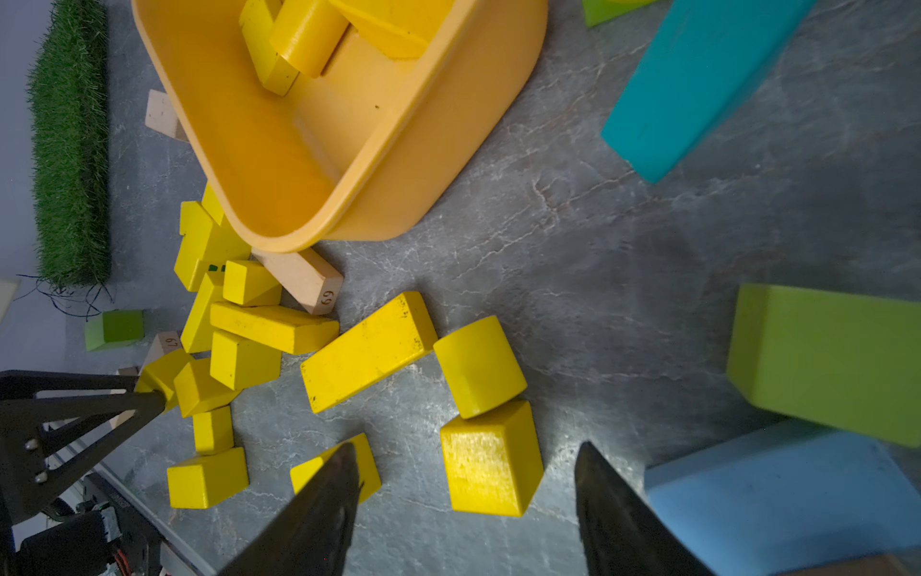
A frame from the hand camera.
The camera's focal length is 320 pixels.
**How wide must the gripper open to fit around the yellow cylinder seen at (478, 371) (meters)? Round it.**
0.03 meters

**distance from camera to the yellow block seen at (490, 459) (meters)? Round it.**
0.12 meters, roughly.

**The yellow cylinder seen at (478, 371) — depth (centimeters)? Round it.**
That's 12 centimeters.

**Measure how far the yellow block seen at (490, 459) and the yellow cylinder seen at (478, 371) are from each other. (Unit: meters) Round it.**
Roughly 0.03 meters in a straight line.

